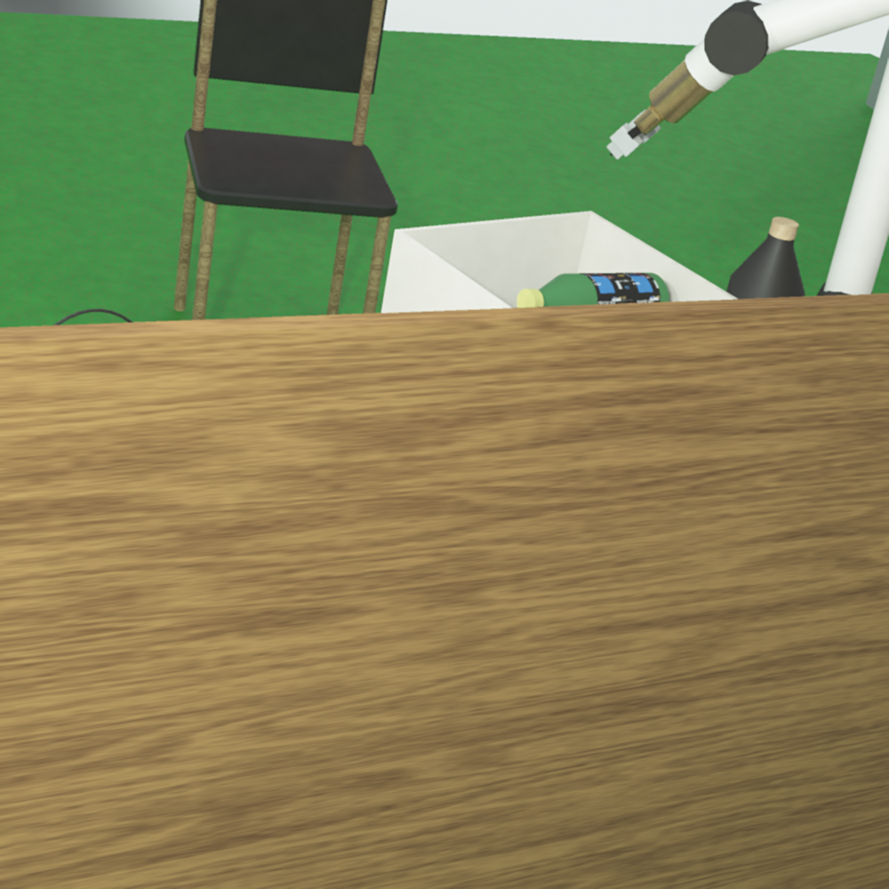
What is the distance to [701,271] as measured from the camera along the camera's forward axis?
4.815 meters

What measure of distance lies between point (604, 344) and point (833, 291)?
0.980 metres

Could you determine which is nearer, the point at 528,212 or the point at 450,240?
the point at 450,240

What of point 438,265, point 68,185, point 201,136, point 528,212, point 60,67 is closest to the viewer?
point 438,265

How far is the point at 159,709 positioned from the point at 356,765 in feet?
0.674

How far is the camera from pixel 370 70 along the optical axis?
3.765m

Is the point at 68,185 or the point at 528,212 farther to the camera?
the point at 528,212

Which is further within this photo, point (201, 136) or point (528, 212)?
point (528, 212)

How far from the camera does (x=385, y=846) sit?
146.4 centimetres

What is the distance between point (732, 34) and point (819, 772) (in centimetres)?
91.7

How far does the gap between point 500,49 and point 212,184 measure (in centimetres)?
348.0

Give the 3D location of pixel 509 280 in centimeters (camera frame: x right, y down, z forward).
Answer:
(8.1, -20.3, 200.7)

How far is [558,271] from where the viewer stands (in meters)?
2.049

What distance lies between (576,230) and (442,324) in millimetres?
868

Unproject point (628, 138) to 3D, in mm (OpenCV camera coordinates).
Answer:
(244, -406, 2152)

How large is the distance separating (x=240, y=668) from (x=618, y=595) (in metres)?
0.350

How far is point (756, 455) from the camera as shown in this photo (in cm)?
141.7

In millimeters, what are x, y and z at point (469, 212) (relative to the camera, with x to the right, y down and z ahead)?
(77, -706, 4926)

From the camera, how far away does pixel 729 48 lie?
80.19 inches

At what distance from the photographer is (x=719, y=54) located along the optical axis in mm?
2044

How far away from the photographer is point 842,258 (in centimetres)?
214.5

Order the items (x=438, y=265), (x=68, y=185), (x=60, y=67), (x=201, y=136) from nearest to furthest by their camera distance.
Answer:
1. (x=438, y=265)
2. (x=201, y=136)
3. (x=68, y=185)
4. (x=60, y=67)

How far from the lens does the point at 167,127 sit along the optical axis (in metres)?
5.135
